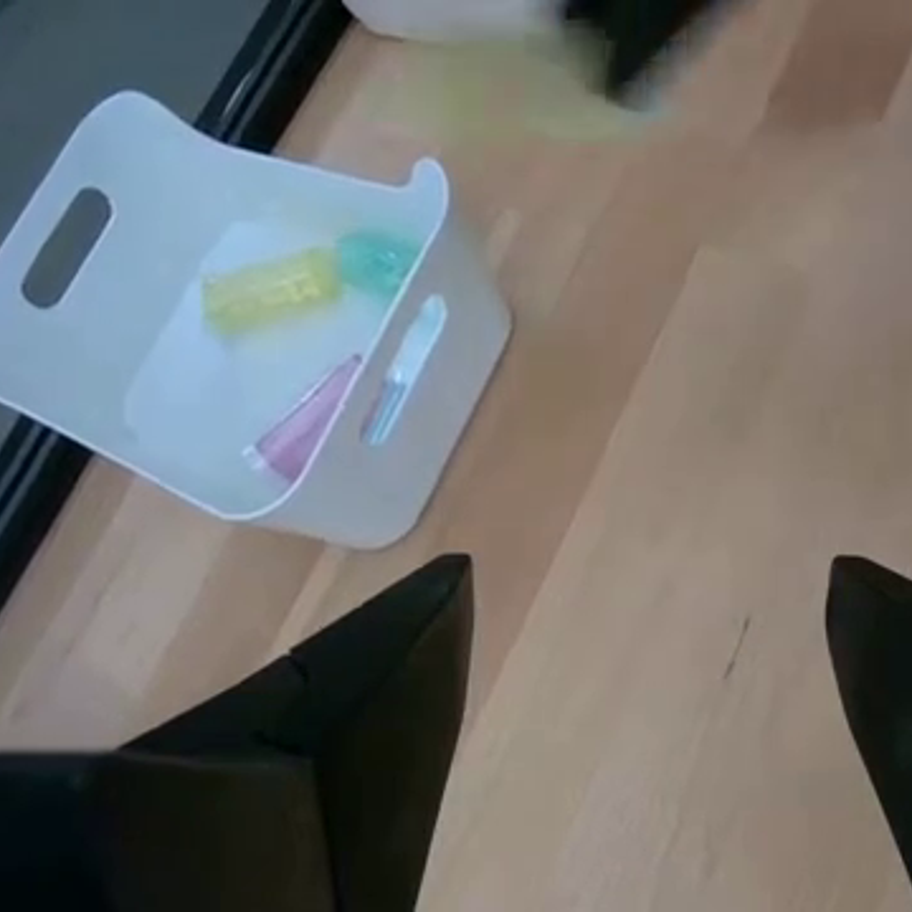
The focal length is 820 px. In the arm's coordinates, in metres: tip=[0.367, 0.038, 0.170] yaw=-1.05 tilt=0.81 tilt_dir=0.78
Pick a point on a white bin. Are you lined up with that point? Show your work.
White bin: at (112, 366)
Going straight down, the gripper lands at: (750, 738)
Offset right in the image: about -0.264 m
Offset up in the image: about 0.162 m
Image right, in the arm's axes = (cos(yaw), sin(yaw)) = (cos(-1.05), sin(-1.05)) = (0.498, -0.867)
Image up, in the arm's axes = (-sin(yaw), cos(yaw)) = (0.867, 0.498)
Move = offset right * image right + offset up * image up = -0.264 * (0.498, -0.867) + 0.162 * (0.867, 0.498) = (0.009, 0.310) m
New position = tip + move = (0.367, 0.038) + (0.009, 0.310) = (0.376, 0.348) m
Distance to move = sqrt(0.009^2 + 0.310^2) = 0.310 m
Lined up (within 0.02 m)? 0.310 >= 0.02, so no
